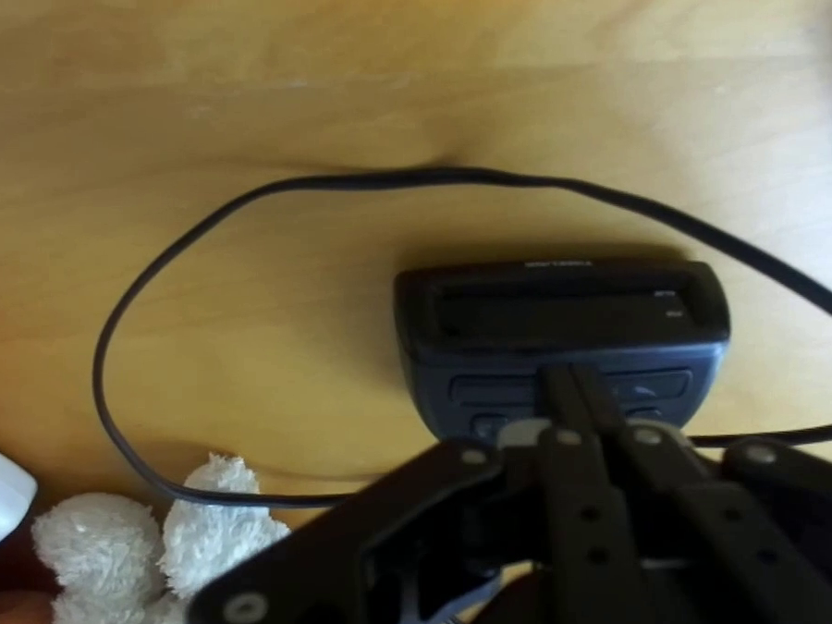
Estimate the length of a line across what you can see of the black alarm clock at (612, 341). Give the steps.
Physical span ≈ 9.5 cm
Edges: (402, 357), (730, 333)
Apparent span = √((730 − 402)² + (357 − 333)²) = 329 px
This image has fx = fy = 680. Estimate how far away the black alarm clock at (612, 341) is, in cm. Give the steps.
Distance from the camera = focal length × physical span ÷ apparent span = 680 × 9.5 ÷ 329 = 19.6 cm
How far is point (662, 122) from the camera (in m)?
0.20
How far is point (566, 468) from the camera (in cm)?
11.4
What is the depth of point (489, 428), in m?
0.21
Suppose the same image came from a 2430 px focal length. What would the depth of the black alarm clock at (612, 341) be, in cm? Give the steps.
Distance from the camera = focal length × physical span ÷ apparent span = 2430 × 9.5 ÷ 329 = 70.2 cm
